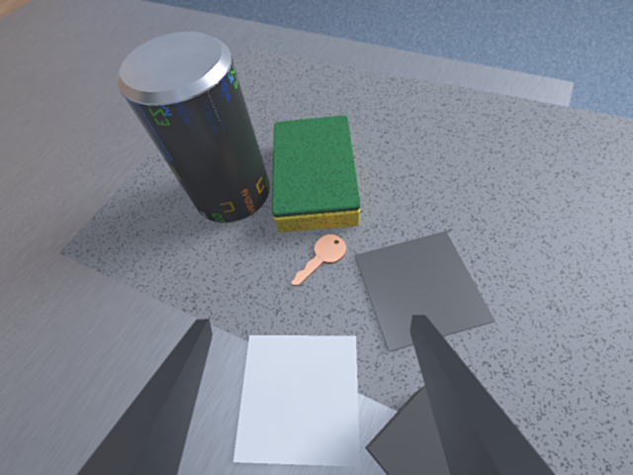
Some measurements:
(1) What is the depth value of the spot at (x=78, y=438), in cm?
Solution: 20.6 centimetres
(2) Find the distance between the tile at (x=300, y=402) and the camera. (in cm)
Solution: 20.4 centimetres
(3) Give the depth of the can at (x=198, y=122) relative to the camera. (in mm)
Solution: 192 millimetres
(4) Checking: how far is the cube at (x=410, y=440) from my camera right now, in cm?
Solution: 15.6 centimetres
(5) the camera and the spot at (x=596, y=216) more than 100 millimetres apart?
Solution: yes
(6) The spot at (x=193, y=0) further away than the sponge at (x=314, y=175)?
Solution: yes
